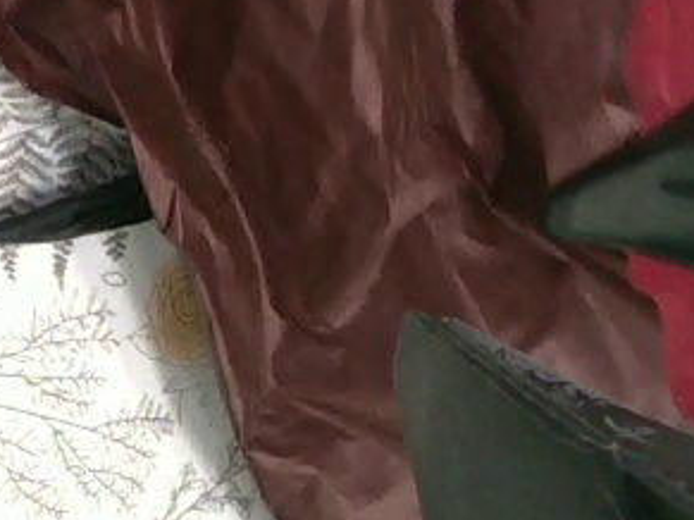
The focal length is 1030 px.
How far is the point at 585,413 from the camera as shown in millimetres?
109

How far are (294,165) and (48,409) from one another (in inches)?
4.32

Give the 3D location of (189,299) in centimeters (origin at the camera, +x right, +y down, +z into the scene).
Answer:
(-5.5, 1.4, 35.5)

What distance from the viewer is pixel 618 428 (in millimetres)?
106

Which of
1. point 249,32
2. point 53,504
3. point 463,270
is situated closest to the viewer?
point 249,32

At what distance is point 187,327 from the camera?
355 millimetres

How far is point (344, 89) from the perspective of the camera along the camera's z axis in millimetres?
313

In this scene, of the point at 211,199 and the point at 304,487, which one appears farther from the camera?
the point at 304,487

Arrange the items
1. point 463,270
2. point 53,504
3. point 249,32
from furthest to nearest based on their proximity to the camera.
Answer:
point 463,270, point 53,504, point 249,32

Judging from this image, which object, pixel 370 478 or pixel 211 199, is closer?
pixel 211 199

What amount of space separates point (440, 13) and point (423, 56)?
14 mm

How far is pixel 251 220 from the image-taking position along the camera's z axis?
0.330 metres

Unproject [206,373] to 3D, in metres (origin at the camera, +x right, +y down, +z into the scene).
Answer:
(-0.050, 0.040, 0.363)

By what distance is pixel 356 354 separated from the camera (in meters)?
0.359

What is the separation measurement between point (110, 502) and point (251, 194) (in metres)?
0.113

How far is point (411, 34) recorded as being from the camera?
32.3 cm

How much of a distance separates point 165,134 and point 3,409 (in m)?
0.099

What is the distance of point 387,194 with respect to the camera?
0.334 metres

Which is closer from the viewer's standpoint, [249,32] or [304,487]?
[249,32]

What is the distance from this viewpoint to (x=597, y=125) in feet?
1.141

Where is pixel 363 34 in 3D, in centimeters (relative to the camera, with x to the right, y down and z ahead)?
(0.4, -6.6, 30.6)

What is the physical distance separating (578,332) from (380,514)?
0.091 metres

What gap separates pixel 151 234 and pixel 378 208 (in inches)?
2.94
